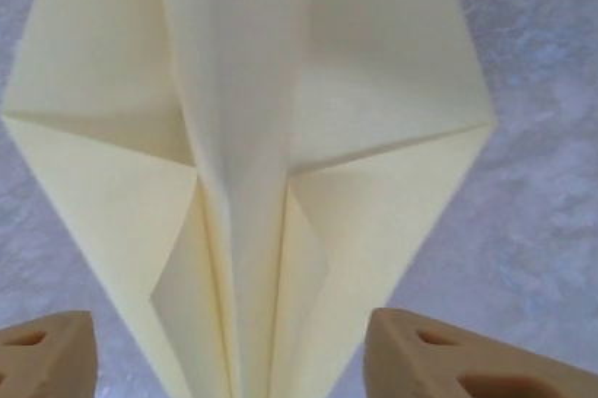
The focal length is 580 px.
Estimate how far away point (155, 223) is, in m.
0.143
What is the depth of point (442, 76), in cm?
14.9
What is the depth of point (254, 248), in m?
0.137
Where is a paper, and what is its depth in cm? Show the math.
Position in the image: (305, 96)
Edges: (41, 184), (472, 47)
Span in the image = √((472 - 41)² + (184 - 47)²) = 452 px
Actual span ≈ 11.8 cm
Distance from the camera = focal length × actual span / span in the image = 580 × 11.8 / 452 = 15.1 cm
